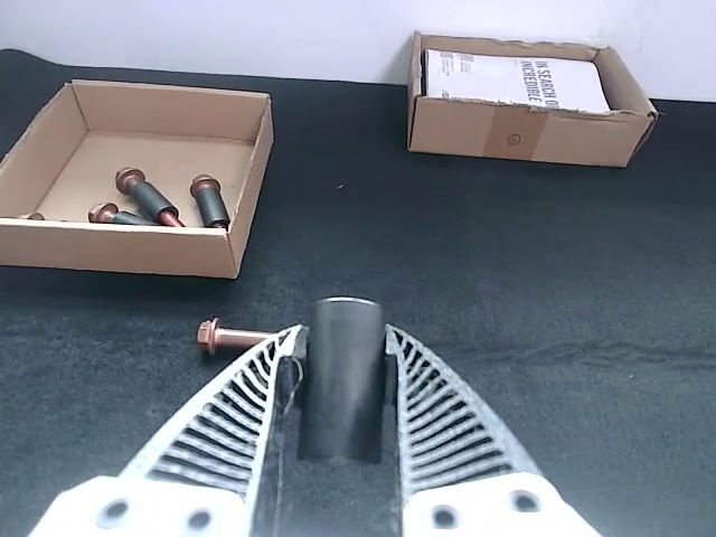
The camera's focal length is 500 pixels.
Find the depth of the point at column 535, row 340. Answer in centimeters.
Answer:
30.8 cm
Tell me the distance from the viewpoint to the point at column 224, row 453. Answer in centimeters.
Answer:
8.9 cm
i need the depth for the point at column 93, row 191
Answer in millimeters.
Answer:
372 mm
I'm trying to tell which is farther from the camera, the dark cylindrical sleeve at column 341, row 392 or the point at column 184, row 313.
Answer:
the point at column 184, row 313
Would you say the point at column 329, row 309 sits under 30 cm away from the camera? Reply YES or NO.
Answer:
YES
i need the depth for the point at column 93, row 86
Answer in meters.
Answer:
0.395 m
